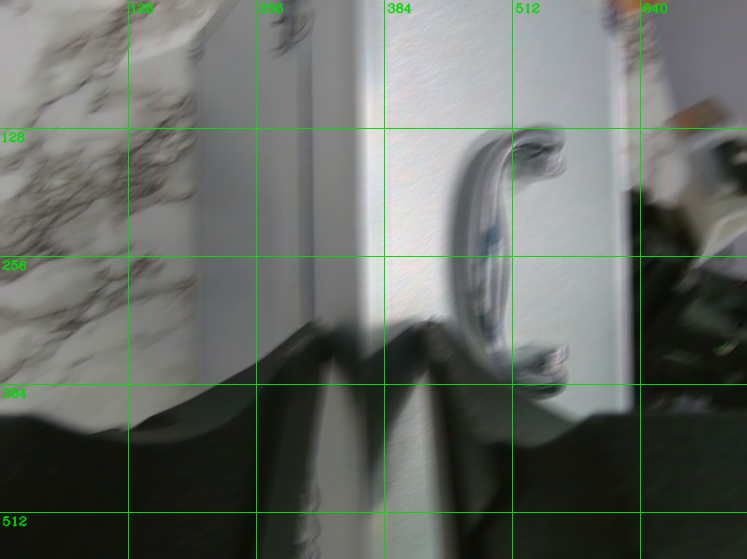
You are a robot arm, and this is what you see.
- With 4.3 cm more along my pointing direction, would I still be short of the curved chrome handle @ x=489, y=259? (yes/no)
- no
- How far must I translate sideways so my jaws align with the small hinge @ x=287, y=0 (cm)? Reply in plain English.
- Seen from the wrist camera, the small hinge @ x=287, y=0 is offset from the fingertips by 2.8 cm left.
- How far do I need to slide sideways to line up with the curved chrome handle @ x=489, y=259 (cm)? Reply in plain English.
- Measured left/right from the fingertips, the curved chrome handle @ x=489, y=259 sits 3.7 cm right.
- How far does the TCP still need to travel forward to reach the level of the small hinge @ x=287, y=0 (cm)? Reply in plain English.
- Ignoring sideways offset, the small hinge @ x=287, y=0 is ahead of the fingertips along the gripper's pointing direction by 9.0 cm.
